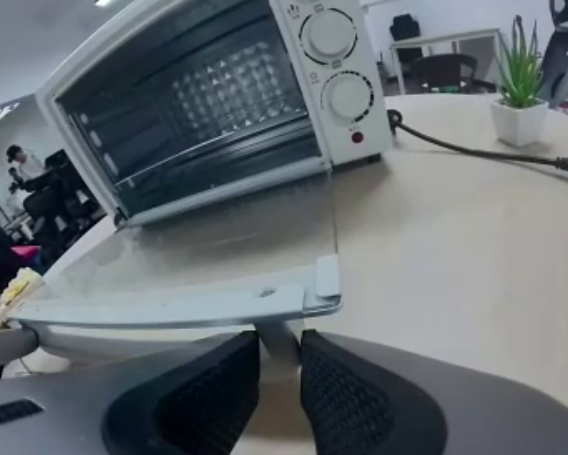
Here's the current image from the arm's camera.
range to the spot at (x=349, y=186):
272 mm
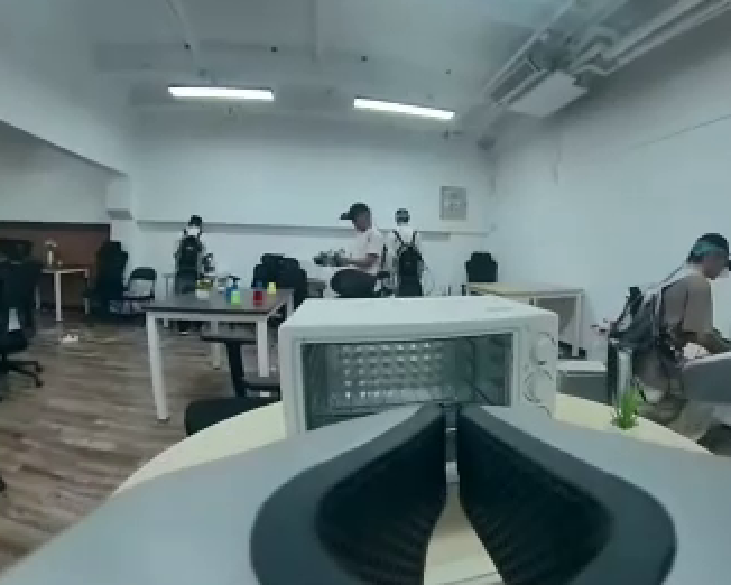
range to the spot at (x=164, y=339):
3852 mm
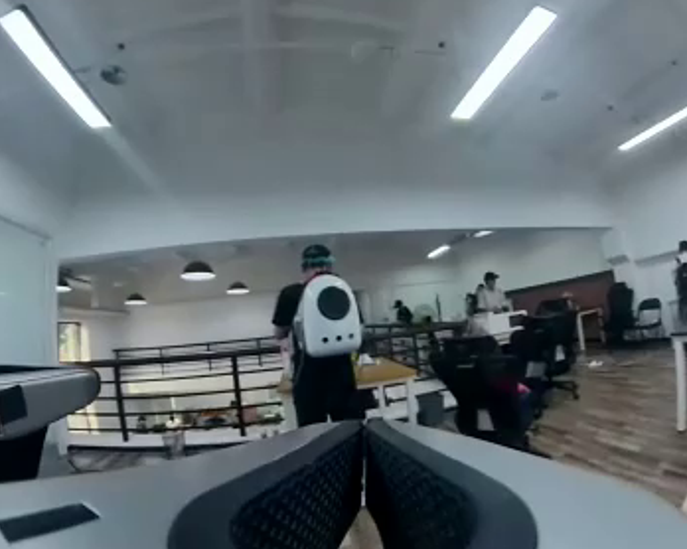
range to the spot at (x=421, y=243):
5292 mm
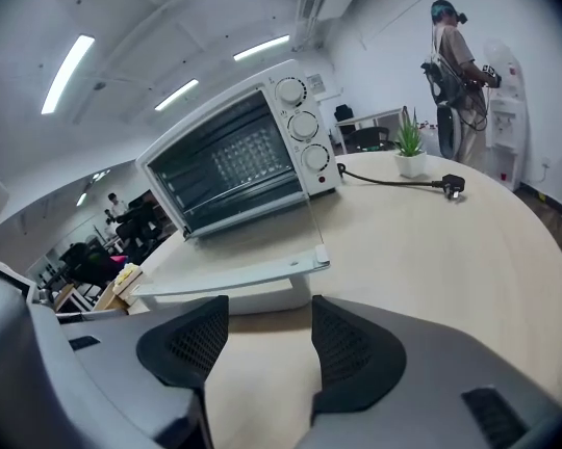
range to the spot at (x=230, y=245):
317 mm
